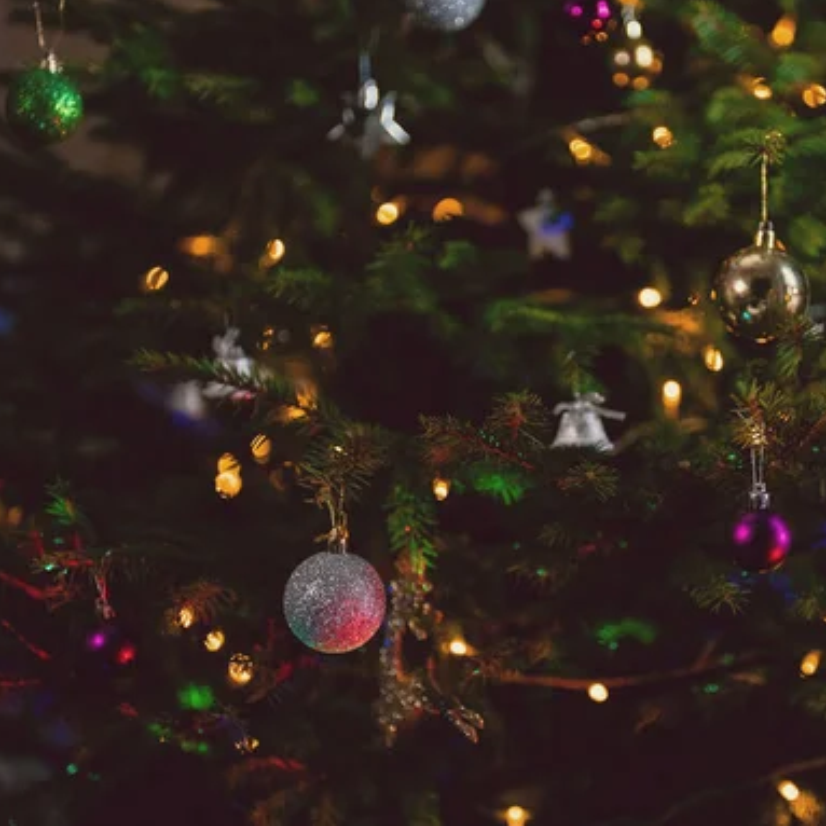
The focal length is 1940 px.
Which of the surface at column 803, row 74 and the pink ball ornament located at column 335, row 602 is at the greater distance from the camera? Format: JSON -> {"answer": "surface at column 803, row 74"}
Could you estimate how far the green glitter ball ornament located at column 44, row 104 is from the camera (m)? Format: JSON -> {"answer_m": 1.29}
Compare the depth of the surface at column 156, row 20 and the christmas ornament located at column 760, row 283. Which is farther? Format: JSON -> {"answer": "surface at column 156, row 20"}
